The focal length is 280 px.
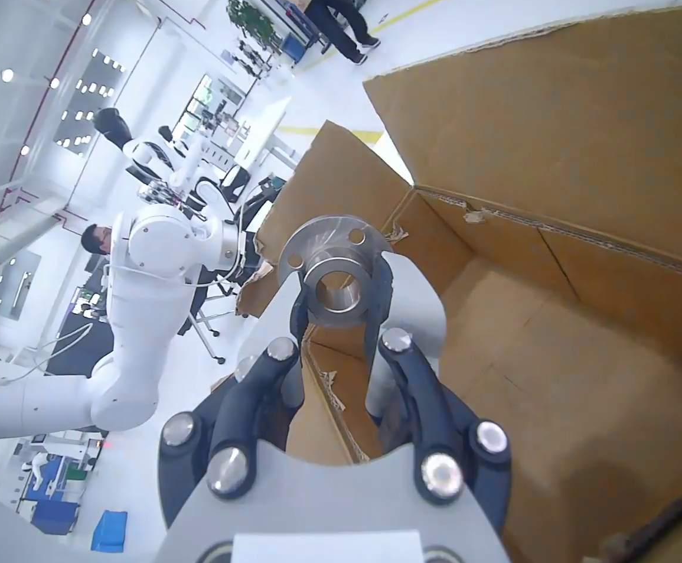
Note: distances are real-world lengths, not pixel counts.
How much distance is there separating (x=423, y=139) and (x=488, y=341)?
0.811 feet

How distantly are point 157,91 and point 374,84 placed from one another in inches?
251.81

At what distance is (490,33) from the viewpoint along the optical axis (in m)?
1.552

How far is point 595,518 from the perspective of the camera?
0.688ft

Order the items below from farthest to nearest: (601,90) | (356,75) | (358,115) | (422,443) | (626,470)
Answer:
1. (356,75)
2. (358,115)
3. (626,470)
4. (601,90)
5. (422,443)

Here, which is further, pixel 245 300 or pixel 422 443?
pixel 245 300

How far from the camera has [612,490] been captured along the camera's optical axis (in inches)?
8.25

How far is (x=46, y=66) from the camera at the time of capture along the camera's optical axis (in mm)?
3560

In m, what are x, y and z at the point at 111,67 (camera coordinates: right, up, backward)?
(-3.805, 3.553, -4.344)

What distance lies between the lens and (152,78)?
4.677m

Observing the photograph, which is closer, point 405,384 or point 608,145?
point 405,384

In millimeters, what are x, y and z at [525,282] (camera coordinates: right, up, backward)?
(220, -1, -336)

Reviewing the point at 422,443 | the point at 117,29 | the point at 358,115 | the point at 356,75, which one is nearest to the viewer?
the point at 422,443

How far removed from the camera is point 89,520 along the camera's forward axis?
3099 millimetres

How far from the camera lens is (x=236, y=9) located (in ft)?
14.522

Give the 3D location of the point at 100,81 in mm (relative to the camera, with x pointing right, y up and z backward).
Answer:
(-3976, 3297, -4335)

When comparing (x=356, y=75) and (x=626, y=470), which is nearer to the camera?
(x=626, y=470)

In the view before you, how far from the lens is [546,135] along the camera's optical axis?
0.142 m

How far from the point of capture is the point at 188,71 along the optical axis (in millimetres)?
4871

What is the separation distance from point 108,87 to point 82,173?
1514 mm

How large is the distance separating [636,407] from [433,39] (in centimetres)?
268.1

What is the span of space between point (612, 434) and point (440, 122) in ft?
0.979

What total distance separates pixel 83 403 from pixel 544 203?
65.6cm
